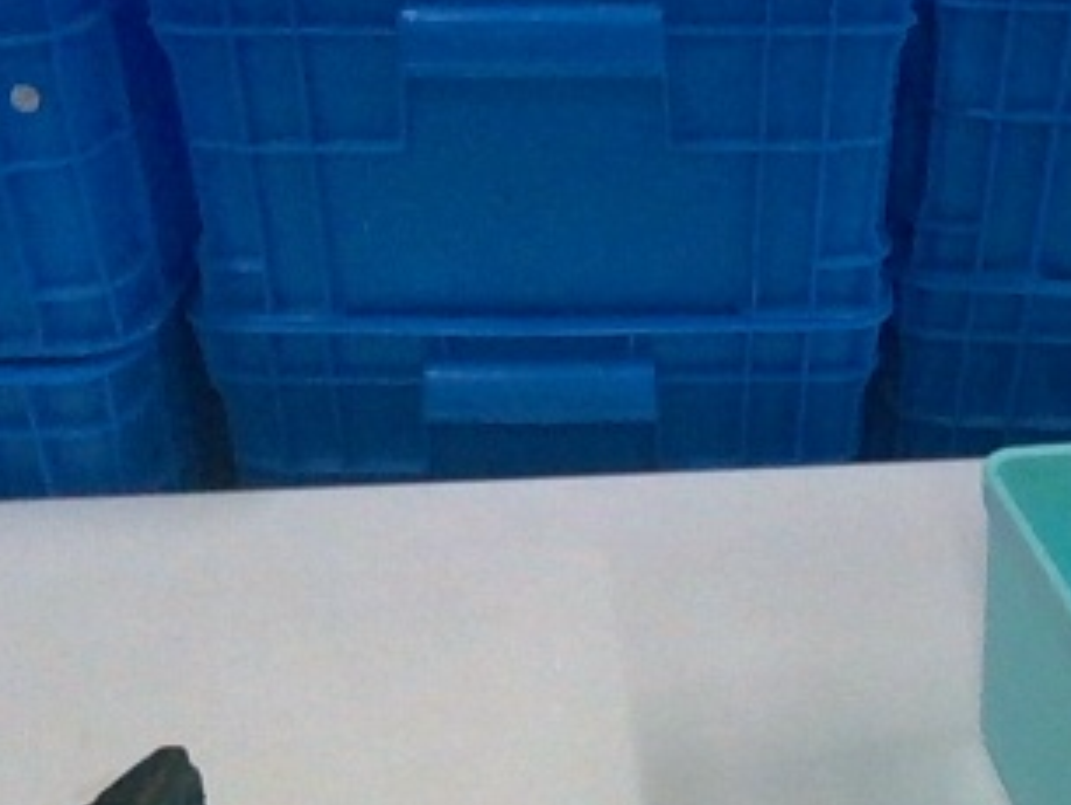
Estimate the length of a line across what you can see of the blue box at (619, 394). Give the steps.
True size ≈ 29.0 cm
Endpoints: (226, 399), (863, 392)
Apparent size = √((863 − 226)² + (399 − 392)²) = 637 px
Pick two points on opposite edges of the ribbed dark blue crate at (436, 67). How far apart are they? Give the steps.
True size ≈ 28.9 cm
Endpoints: (177, 70), (895, 63)
Apparent size = √((895 − 177)² + (70 − 63)²) = 718 px
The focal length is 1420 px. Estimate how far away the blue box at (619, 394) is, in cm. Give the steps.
Depth = focal length × true size ÷ apparent size = 1420 × 29.0 ÷ 637 = 64.6 cm
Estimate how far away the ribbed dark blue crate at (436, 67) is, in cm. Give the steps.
Depth = focal length × true size ÷ apparent size = 1420 × 28.9 ÷ 718 = 57.2 cm
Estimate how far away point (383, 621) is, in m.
0.525
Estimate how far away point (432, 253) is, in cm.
60.9
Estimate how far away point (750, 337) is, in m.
0.631
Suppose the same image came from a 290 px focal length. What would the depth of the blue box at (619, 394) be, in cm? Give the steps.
Depth = focal length × true size ÷ apparent size = 290 × 29.0 ÷ 637 = 13.2 cm
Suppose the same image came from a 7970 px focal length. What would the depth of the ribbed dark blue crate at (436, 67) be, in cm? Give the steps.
Depth = focal length × true size ÷ apparent size = 7970 × 28.9 ÷ 718 = 320.8 cm
